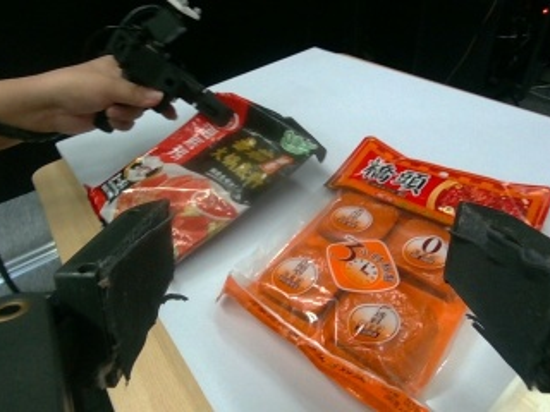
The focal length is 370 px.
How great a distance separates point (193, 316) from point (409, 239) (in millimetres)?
184

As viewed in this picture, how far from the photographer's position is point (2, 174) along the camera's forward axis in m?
1.242

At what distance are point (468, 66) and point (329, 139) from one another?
132.6cm

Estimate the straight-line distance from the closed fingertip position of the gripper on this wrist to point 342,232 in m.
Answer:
0.207

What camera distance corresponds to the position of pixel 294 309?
0.265 m

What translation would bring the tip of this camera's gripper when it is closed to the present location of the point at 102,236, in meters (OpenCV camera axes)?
(-0.044, -0.002, -0.035)

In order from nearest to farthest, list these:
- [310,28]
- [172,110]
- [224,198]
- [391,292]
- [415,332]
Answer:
[415,332] < [391,292] < [224,198] < [172,110] < [310,28]

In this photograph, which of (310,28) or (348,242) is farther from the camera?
(310,28)

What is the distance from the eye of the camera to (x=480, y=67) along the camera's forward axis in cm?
150.0

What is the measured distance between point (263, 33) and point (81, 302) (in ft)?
4.971

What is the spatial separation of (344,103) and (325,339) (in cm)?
37.9

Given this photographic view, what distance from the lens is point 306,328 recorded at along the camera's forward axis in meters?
0.257

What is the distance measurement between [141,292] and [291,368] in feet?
0.667

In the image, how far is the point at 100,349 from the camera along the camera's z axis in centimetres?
6.6

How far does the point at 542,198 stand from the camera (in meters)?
0.315

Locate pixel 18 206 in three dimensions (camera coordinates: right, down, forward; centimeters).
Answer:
(-104.2, 0.3, 149.4)

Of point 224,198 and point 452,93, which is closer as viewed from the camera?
point 224,198

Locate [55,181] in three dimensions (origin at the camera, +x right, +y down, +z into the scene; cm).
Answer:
(-28.5, -3.2, 48.0)

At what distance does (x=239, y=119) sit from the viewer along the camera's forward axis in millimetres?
405

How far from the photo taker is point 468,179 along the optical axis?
360 millimetres

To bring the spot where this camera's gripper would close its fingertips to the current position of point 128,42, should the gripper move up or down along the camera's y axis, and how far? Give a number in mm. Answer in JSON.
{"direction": "up", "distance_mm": 166}

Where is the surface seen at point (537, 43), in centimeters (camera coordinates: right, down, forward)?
(102.3, -63.4, 145.3)

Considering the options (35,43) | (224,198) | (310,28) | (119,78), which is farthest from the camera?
(310,28)

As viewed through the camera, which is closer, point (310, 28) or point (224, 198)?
point (224, 198)

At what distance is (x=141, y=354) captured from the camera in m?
0.277

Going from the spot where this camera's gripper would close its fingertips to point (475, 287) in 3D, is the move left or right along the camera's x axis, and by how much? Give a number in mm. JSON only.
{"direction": "right", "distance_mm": 39}

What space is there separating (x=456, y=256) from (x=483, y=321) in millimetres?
17
